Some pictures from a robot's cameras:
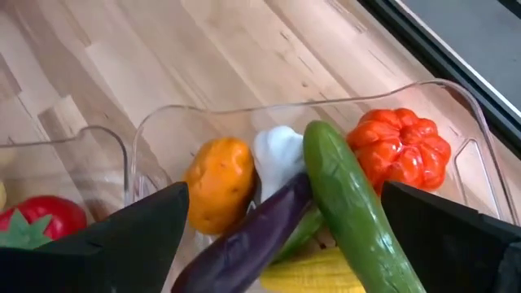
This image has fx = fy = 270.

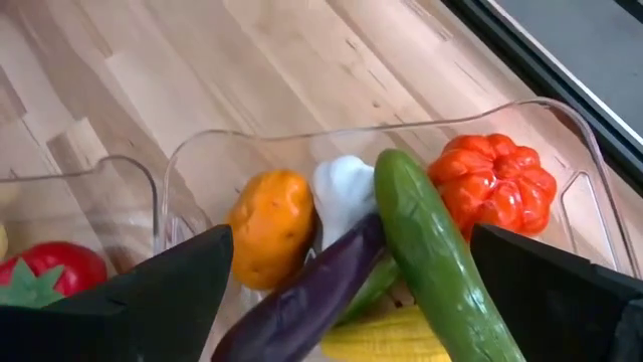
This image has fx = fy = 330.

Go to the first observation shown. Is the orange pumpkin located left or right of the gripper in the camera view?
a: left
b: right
b

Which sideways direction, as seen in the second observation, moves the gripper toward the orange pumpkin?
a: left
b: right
b

